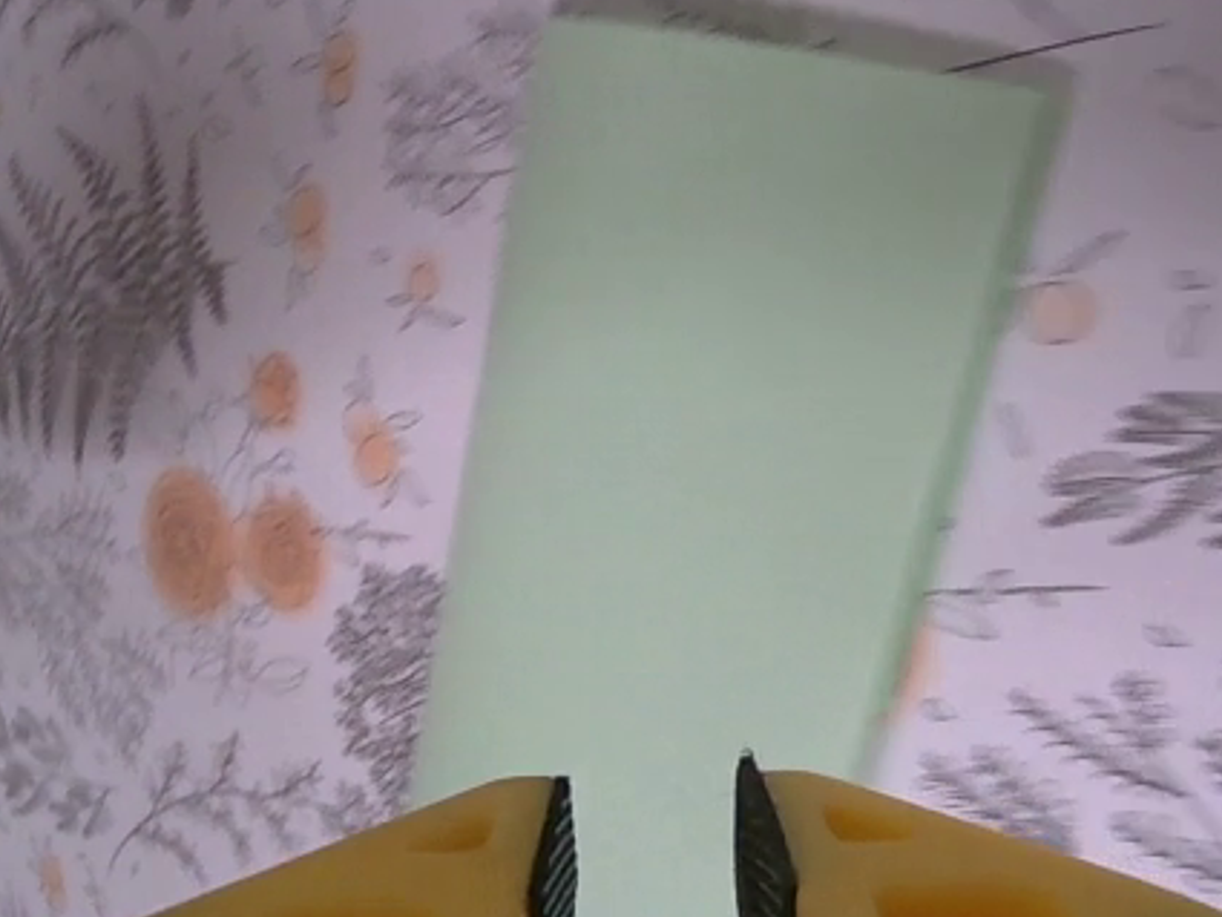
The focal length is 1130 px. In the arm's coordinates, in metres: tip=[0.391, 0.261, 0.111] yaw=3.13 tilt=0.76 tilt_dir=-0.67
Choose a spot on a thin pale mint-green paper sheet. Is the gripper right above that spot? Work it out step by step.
Thin pale mint-green paper sheet: at (760, 254)
Going straight down, the gripper lands at: (1029, 622)
Error right in the picture ≈ -0.044 m
Error up in the picture ≈ 0.058 m
Picture right, in the arm's axes = (cos(yaw), sin(yaw)) = (cos(3.13), sin(3.13)) = (-1.000, 0.012)
Picture up, in the arm's axes = (-sin(yaw), cos(yaw)) = (-0.012, -1.000)
Move = error right × picture right + error up × picture up = -0.044 × (-1.000, 0.012) + 0.058 × (-0.012, -1.000) = (0.043, -0.059) m
Goal = tip + move = (0.391, 0.261) + (0.043, -0.059) = (0.434, 0.202) m
Length of the move = √(0.043² + (-0.059)²) = 0.073 m
Lined up (within 0.02 m)? 0.073 ≥ 0.02, so no
